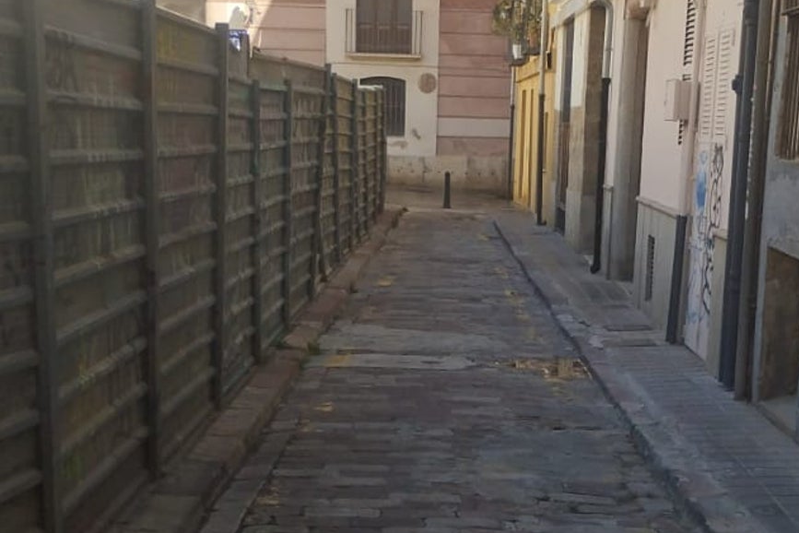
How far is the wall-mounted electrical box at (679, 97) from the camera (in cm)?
1082.0
